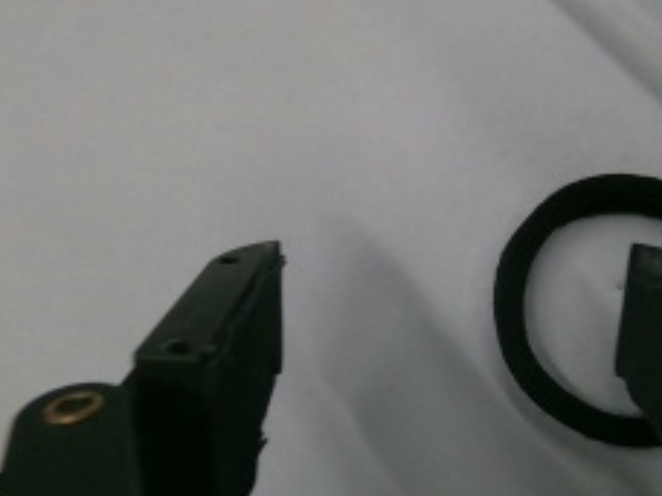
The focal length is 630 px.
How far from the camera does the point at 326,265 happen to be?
128mm

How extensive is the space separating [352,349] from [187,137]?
62 mm

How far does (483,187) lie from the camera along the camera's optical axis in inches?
4.81

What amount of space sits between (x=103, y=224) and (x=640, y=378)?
11.4 cm

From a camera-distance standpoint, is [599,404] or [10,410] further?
[10,410]

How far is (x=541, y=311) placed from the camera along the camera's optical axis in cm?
11.4

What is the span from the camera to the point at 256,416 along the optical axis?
0.084 metres

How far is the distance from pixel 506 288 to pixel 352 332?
0.101 ft

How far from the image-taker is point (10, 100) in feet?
0.533

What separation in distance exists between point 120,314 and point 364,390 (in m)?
0.056

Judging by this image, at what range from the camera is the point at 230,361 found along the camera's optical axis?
73mm

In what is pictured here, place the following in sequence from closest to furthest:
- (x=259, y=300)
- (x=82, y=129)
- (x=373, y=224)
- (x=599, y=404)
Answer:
(x=259, y=300), (x=599, y=404), (x=373, y=224), (x=82, y=129)

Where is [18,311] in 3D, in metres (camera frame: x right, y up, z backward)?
(-0.069, -0.014, -0.147)

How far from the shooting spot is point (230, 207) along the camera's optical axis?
138mm

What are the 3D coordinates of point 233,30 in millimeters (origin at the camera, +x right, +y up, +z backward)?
(-22, 51, -148)

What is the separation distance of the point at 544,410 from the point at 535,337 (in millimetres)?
13

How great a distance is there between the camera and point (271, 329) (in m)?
0.092

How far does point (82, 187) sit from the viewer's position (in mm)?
150

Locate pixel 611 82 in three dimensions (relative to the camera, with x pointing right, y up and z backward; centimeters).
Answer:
(5.5, 3.3, -12.0)

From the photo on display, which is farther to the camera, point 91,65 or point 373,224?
point 91,65

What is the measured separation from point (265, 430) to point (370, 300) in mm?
32

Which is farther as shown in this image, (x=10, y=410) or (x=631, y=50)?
(x=10, y=410)

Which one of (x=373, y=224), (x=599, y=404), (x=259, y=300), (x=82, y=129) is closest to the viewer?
(x=259, y=300)
